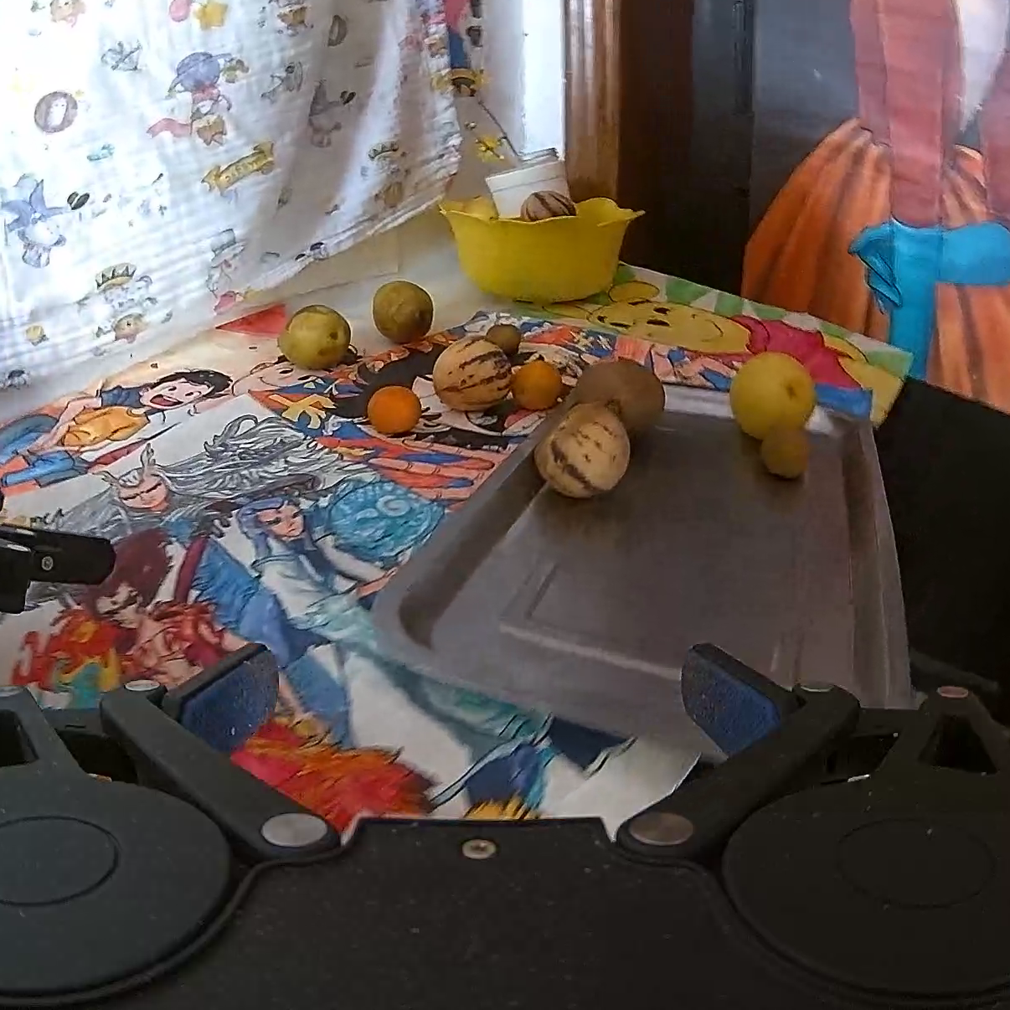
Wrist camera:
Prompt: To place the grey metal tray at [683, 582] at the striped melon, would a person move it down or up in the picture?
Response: up

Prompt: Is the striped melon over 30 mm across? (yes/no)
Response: yes

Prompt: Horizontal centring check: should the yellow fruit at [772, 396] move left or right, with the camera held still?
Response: left

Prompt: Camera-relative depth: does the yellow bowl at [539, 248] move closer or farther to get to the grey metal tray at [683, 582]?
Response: closer

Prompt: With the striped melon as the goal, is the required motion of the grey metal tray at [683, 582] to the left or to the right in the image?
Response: left

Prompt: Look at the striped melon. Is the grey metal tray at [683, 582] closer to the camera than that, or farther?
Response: closer

